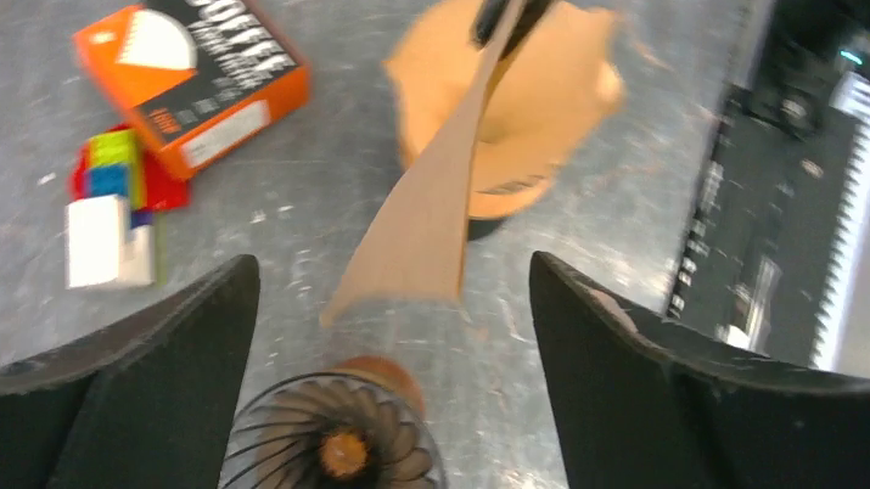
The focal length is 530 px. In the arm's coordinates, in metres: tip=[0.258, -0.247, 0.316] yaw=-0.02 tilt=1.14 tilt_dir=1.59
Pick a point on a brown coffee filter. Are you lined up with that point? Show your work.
Brown coffee filter: pixel (556, 94)
Where the gripper would land if lowered vertically: (422, 311)
Offset right in the image: about 0.077 m
Offset up in the image: about 0.101 m
Image right, in the arm's axes = (cos(yaw), sin(yaw)) = (cos(-0.02), sin(-0.02)) = (1.000, -0.020)
Image up, in the arm's axes = (-sin(yaw), cos(yaw)) = (0.020, 1.000)
Move = offset right * image right + offset up * image up = 0.077 * (1.000, -0.020) + 0.101 * (0.020, 1.000) = (0.079, 0.099) m
Target = tip + move = (0.258, -0.247) + (0.079, 0.099) = (0.337, -0.148) m
Distance to move = sqrt(0.079^2 + 0.099^2) = 0.127 m
Lined up (within 0.02 m)? 0.127 >= 0.02, so no
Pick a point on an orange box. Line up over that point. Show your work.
Orange box: pixel (191, 62)
Where the gripper would land if lowered vertically: (422, 311)
Offset right in the image: about -0.180 m
Offset up in the image: about 0.194 m
Image right, in the arm's axes = (cos(yaw), sin(yaw)) = (cos(-0.02), sin(-0.02)) = (1.000, -0.020)
Image up, in the arm's axes = (-sin(yaw), cos(yaw)) = (0.020, 1.000)
Move = offset right * image right + offset up * image up = -0.180 * (1.000, -0.020) + 0.194 * (0.020, 1.000) = (-0.176, 0.198) m
Target = tip + move = (0.258, -0.247) + (-0.176, 0.198) = (0.082, -0.049) m
Distance to move = sqrt((-0.176)^2 + 0.198^2) = 0.265 m
Lined up already (within 0.02 m)? 0.265 >= 0.02, so no
